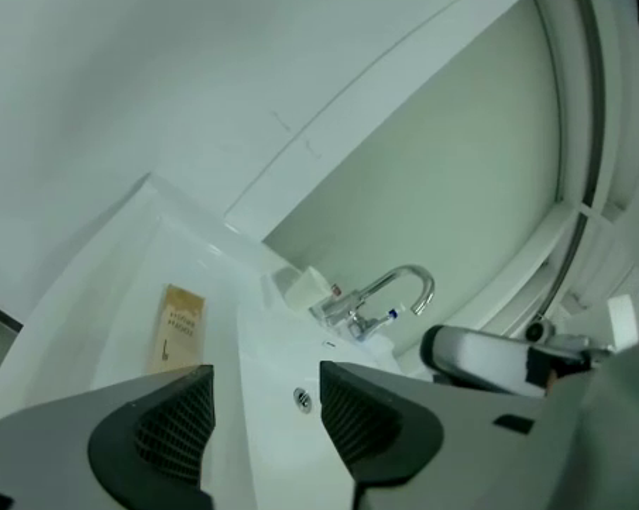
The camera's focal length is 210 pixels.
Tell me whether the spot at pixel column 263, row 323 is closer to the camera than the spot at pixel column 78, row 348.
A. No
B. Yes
A
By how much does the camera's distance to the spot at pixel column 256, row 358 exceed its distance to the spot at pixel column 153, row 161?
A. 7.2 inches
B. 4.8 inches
B
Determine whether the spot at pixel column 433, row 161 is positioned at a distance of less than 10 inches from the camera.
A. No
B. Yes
A
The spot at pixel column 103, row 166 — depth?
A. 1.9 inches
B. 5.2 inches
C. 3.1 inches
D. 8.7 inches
D
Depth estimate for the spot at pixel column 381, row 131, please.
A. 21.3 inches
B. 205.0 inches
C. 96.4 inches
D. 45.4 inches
A
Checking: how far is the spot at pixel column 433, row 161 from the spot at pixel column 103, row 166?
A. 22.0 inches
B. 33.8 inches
B
